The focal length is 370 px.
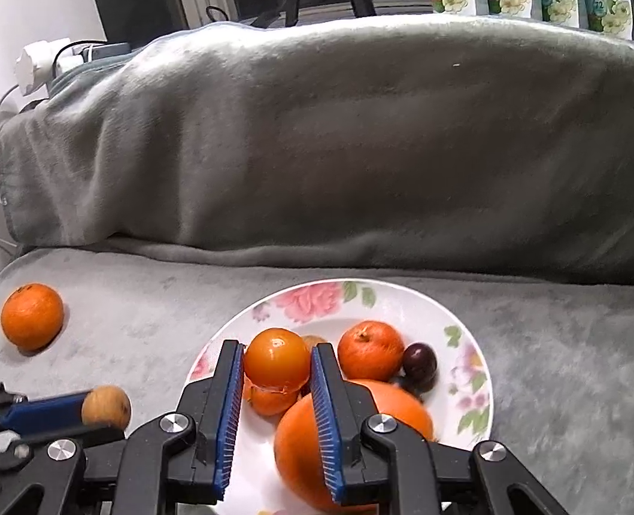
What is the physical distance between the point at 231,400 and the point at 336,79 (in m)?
0.213

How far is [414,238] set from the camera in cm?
29.7

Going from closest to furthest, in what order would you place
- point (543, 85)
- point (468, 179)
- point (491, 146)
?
point (543, 85) < point (491, 146) < point (468, 179)

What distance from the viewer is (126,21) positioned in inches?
27.61

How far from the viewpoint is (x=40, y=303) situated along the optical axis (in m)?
0.283

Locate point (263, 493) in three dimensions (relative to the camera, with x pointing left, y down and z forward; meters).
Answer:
(0.025, 0.125, 0.166)

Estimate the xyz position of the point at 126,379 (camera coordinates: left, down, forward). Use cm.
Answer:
(14.9, 9.8, 25.2)

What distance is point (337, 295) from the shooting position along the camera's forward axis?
0.854ft

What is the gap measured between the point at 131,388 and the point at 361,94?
0.273 m

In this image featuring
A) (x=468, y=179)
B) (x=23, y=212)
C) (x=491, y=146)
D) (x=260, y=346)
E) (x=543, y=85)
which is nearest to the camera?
(x=260, y=346)

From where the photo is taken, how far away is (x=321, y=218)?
0.306 meters

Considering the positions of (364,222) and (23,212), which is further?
(23,212)

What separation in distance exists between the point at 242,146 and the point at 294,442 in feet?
0.689

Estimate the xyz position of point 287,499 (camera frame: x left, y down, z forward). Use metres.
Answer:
(0.012, 0.127, 0.163)

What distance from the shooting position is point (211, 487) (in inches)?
2.46

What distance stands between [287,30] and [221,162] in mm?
118

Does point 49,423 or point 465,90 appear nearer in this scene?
point 49,423

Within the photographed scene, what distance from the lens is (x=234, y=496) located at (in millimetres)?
158

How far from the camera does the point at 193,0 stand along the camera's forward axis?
828 mm

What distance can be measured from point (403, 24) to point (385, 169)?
0.347ft

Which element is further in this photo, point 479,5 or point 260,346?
point 479,5

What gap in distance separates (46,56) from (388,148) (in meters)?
0.382

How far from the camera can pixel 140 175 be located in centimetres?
31.7
